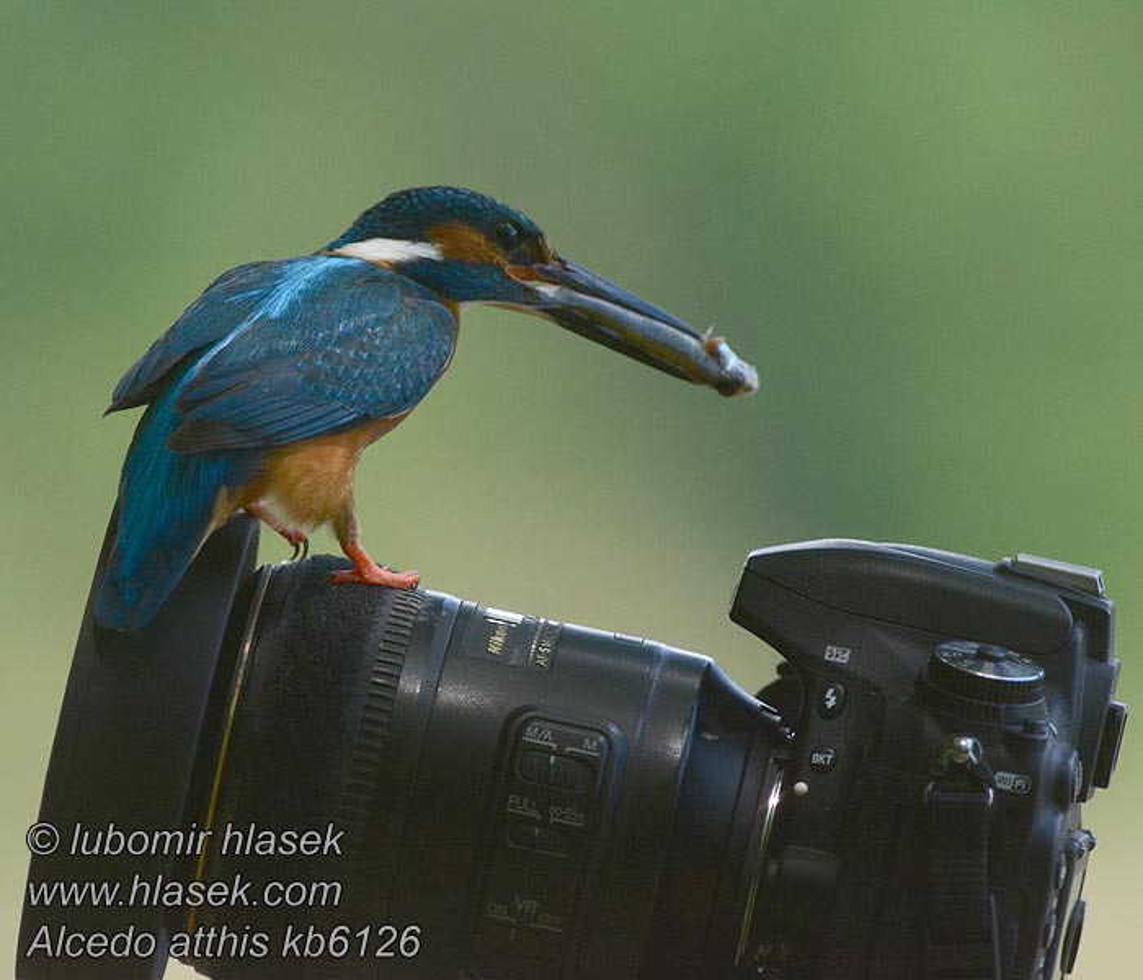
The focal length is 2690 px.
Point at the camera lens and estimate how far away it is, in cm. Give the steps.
Location: (472, 794)
Endpoints: (198, 755), (766, 828)
Size in pixels = √((766 − 198)² + (828 − 755)²) = 573 px
Physical size ≈ 12.1 cm
Distance = focal length × physical size / size in pixels = 2690 × 12.1 / 573 = 56.8 cm
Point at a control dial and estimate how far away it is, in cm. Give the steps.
Location: (985, 673)
Endpoints: (929, 662), (1042, 685)
Size in pixels = √((1042 − 929)² + (685 − 662)²) = 115 px
Physical size ≈ 2.4 cm
Distance = focal length × physical size / size in pixels = 2690 × 2.4 / 115 = 56.1 cm
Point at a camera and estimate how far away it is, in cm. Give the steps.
Location: (580, 779)
Endpoints: (41, 812), (1111, 763)
Size in pixels = √((1111 − 41)² + (812 − 763)²) = 1071 px
Physical size ≈ 22.5 cm
Distance = focal length × physical size / size in pixels = 2690 × 22.5 / 1071 = 56.5 cm
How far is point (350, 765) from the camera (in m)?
0.56
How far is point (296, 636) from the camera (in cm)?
56.8
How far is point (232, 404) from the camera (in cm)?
56.7
